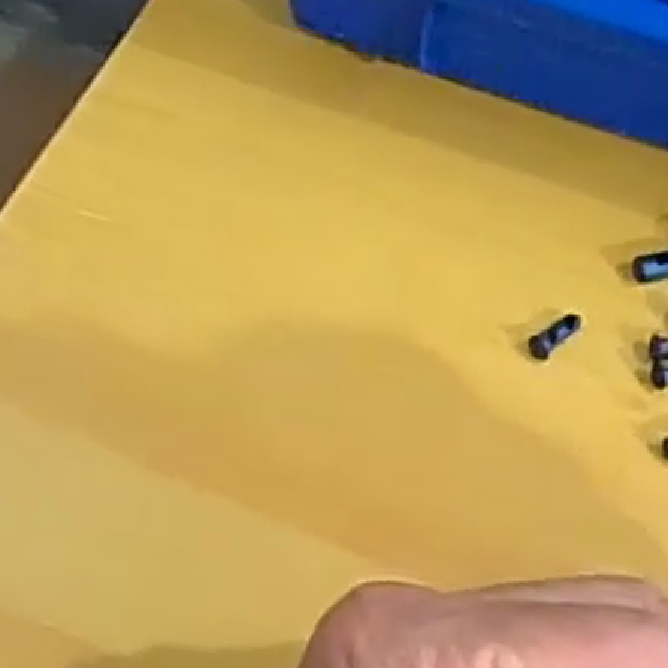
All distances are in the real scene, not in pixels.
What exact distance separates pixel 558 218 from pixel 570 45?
1.96 inches

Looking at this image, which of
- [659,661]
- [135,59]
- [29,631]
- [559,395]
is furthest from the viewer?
[135,59]

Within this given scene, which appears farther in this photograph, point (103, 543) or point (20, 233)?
point (20, 233)

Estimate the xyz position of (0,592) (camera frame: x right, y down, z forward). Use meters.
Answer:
(-0.079, 0.061, 0.287)

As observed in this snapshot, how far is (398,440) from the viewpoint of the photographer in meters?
0.311

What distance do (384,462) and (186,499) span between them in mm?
52

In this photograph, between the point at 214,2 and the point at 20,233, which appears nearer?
the point at 20,233

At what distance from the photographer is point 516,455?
0.311 m

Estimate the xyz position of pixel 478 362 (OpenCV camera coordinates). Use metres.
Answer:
(0.039, 0.008, 0.322)

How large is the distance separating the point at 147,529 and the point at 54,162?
117 mm

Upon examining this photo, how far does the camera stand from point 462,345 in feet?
1.064

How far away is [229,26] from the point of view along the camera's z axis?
14.72 inches

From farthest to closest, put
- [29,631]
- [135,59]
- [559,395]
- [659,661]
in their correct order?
[135,59] > [559,395] > [29,631] > [659,661]

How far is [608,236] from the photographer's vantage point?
1.125 ft

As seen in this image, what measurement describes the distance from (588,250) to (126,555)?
0.505 feet

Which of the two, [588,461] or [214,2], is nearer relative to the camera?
[588,461]

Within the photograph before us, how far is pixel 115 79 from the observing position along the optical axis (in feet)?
1.204

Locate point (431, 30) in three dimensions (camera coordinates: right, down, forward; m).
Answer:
(0.028, -0.089, 0.345)

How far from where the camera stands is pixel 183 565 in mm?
294

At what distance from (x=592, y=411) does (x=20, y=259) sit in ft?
0.530

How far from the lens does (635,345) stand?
0.323m

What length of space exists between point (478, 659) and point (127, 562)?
5.08 inches

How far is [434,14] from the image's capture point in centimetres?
34.2
